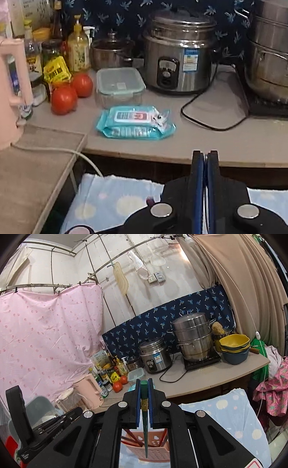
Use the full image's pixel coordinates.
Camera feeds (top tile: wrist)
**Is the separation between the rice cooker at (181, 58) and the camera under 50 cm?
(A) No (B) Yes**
A

